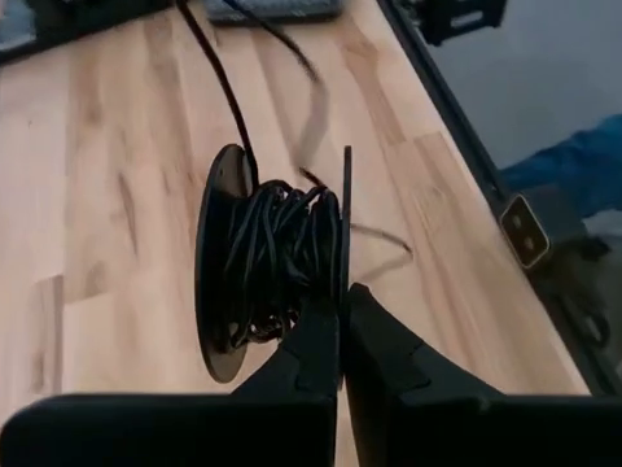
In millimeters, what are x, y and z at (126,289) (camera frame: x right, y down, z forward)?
(-157, 48, 351)

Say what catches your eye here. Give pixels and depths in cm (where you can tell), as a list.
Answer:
- small black spool [267, 261]: 12.1 cm
- free strand [222, 78]

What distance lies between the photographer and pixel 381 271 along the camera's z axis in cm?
32.3

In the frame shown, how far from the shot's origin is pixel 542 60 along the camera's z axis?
4.211 ft

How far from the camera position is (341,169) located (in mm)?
371

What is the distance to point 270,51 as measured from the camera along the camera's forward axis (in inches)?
17.82

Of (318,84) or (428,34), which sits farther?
(428,34)

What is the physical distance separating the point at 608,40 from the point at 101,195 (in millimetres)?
1503

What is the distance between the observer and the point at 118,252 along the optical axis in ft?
1.212

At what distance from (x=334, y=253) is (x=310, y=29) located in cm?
41.1

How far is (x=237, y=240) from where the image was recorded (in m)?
0.121

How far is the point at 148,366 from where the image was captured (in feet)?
1.045

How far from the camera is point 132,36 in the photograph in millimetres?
502

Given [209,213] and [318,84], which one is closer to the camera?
[209,213]

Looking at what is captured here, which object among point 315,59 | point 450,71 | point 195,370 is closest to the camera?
point 195,370

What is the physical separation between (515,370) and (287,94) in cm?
31.4

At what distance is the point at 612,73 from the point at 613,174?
0.849 meters

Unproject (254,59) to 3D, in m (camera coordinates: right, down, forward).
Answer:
(-0.061, -0.187, 0.451)
